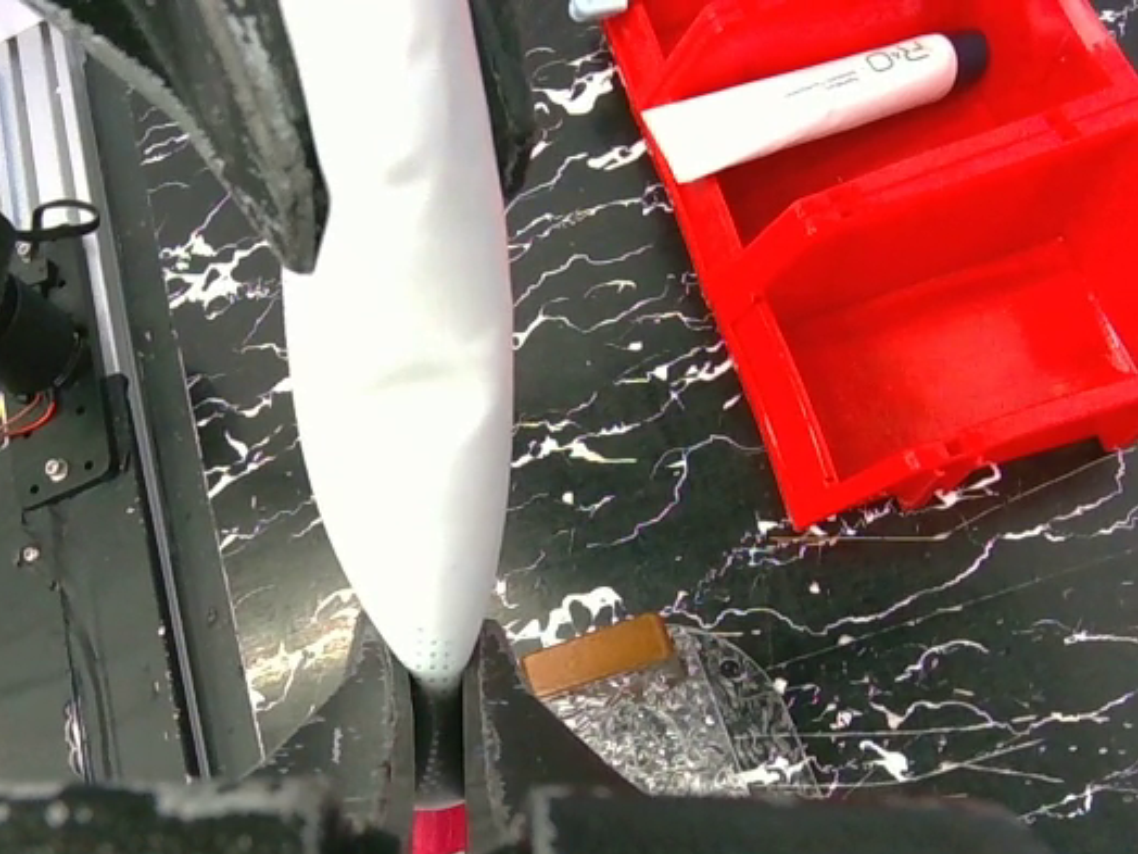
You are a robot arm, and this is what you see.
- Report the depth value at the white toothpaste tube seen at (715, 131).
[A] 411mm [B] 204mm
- A
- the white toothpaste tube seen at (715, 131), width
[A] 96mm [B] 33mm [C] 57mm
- B
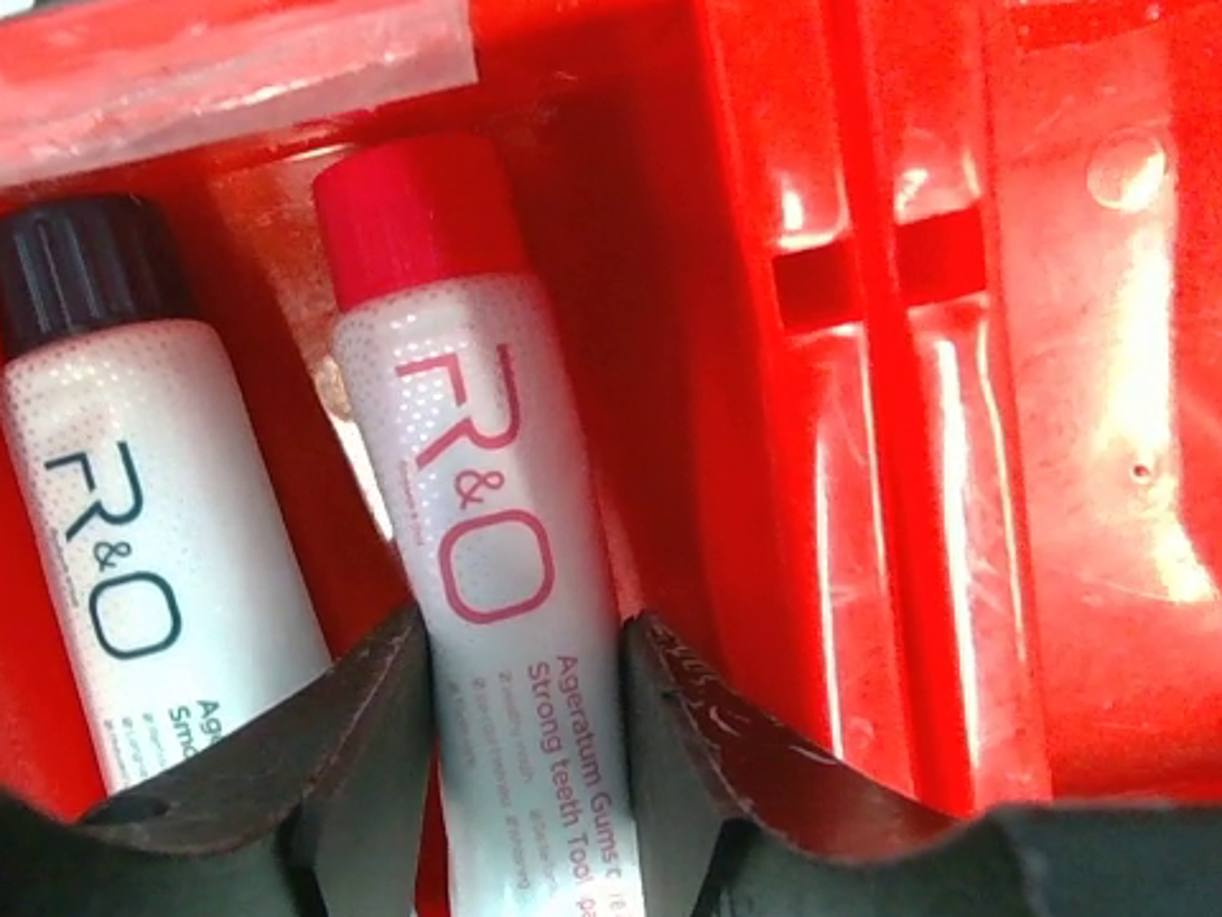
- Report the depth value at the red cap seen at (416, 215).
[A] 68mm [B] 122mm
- B
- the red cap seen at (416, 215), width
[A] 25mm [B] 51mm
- A
